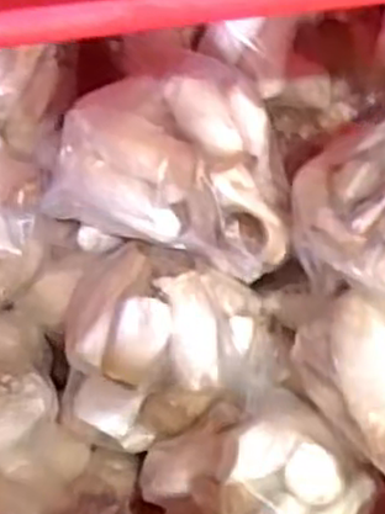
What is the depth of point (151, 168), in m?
0.526
